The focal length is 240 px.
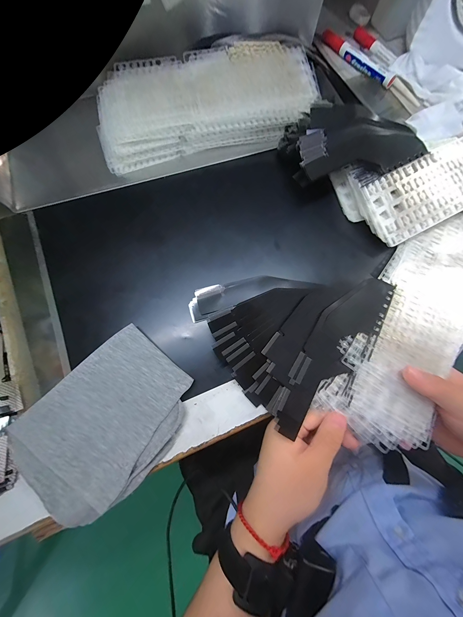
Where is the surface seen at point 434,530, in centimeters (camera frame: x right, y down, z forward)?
(20.0, 21.9, 23.4)

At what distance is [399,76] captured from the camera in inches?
13.97

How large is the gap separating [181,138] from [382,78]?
322 mm

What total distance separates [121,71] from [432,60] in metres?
0.457

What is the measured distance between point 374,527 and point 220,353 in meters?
0.248

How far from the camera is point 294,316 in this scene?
246 mm

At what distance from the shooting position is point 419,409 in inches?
8.84

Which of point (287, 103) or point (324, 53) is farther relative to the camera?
point (324, 53)

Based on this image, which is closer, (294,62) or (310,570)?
(310,570)

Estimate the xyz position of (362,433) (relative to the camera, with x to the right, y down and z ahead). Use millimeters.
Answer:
(123, 118, 223)

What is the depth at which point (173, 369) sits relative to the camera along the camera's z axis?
0.770ft

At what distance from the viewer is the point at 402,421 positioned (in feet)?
0.730

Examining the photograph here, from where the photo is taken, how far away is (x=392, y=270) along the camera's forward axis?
26.8cm

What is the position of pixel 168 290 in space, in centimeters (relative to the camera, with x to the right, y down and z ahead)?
(-7.0, -2.0, 26.5)

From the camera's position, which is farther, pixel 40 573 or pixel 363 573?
pixel 40 573

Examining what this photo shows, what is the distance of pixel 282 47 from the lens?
30.9cm

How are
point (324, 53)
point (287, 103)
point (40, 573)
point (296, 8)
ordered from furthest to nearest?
point (40, 573) → point (324, 53) → point (296, 8) → point (287, 103)

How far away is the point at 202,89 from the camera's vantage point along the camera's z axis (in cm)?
29.4

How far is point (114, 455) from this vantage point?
220 millimetres

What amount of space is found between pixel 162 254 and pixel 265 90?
0.804 ft

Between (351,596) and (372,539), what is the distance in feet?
0.272

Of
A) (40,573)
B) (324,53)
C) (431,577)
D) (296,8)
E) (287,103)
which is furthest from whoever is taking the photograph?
(40,573)

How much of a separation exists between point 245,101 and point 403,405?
38.6 cm
